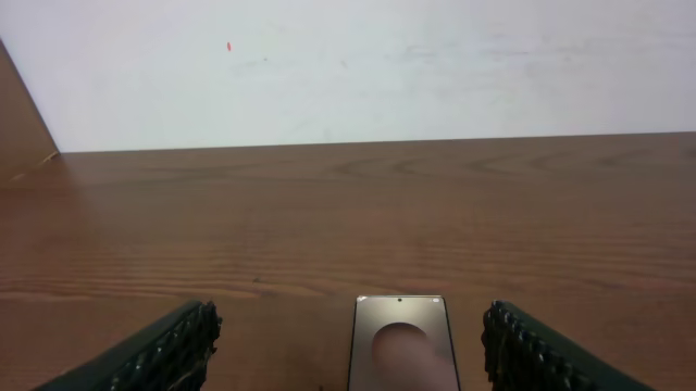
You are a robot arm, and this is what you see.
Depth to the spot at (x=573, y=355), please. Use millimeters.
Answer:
It's 65 millimeters away.
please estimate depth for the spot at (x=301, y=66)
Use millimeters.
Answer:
Approximately 552 millimeters.
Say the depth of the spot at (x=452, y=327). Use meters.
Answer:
I'd estimate 0.29 meters.
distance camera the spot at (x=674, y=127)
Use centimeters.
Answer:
The depth is 60 centimeters.
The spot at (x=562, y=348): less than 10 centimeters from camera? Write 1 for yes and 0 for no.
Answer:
1
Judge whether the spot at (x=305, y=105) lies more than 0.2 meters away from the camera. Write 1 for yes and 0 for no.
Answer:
1
